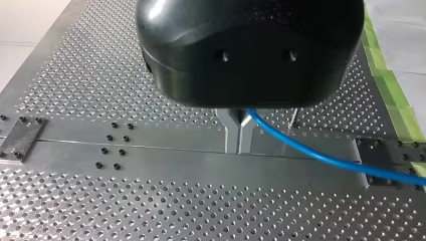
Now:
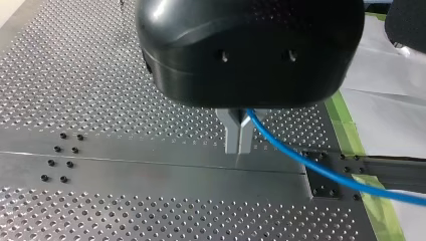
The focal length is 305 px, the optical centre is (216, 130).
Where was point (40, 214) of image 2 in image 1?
[96, 199]
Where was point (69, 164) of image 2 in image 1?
[121, 152]
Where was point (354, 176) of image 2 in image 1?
[413, 164]
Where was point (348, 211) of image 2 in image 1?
[408, 201]
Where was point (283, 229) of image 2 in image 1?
[338, 218]
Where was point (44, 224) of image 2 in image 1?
[100, 209]
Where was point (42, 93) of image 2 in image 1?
[93, 85]
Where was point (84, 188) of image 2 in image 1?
[137, 174]
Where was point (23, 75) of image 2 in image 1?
[74, 68]
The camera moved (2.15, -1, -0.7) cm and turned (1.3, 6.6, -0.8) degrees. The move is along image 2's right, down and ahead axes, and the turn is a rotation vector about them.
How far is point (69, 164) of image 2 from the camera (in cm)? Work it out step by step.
In image 1: (121, 152)
Lens distortion: small
Without the rotation = (121, 152) rotated by (-1.3, -6.6, 0.8) degrees = (80, 158)
Disparity in x = 80 - 69 = 11 px
Pixels from centre = 80 - 216 = -136 px
Depth = (focal length * move right - pixels from centre * move ahead) / disparity = (305 * 2.15 - (-136) * (-0.7)) / 11 = (655.75 - 95.2) / 11 = 560.55 / 11 = 51.0 cm
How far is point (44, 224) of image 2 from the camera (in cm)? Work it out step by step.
In image 1: (100, 209)
Lens distortion: small
Without the rotation = (100, 209) rotated by (-1.3, -6.6, 0.8) degrees = (56, 219)
Disparity in x = 56 - 44 = 12 px
Pixels from centre = 56 - 216 = -160 px
Depth = (focal length * move right - pixels from centre * move ahead) / disparity = (305 * 2.15 - (-160) * (-0.7)) / 12 = (655.75 - 112) / 12 = 543.75 / 12 = 45.3 cm
